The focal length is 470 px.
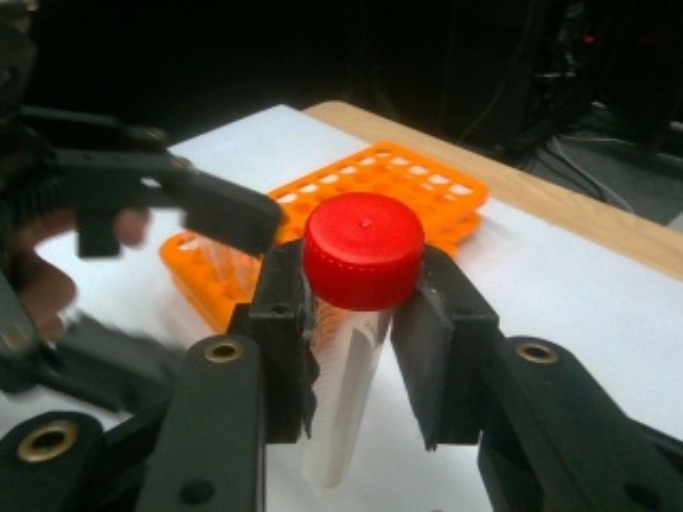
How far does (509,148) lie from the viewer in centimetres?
166.1

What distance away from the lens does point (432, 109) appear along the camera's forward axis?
5.369 feet

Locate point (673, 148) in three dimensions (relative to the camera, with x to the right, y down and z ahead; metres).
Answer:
(1.227, -0.401, 1.809)

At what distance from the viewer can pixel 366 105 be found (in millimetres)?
1722

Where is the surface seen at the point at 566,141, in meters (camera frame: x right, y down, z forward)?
(0.875, -0.447, 1.876)

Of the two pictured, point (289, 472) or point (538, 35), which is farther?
point (538, 35)

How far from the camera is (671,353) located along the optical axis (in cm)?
31.6

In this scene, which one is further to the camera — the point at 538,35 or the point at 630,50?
the point at 630,50

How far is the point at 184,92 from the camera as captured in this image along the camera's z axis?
1184 mm

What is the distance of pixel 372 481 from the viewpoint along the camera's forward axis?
252 millimetres

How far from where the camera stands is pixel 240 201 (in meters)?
0.173

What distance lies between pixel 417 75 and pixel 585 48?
0.749 m

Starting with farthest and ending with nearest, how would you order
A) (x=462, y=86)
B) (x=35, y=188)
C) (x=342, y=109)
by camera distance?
(x=462, y=86) > (x=342, y=109) > (x=35, y=188)

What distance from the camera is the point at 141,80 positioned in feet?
3.527

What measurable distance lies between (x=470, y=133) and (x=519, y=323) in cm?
140.4

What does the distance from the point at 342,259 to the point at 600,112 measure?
2311 mm

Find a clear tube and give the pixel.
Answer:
[346, 374]

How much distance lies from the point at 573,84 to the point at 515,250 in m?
1.717
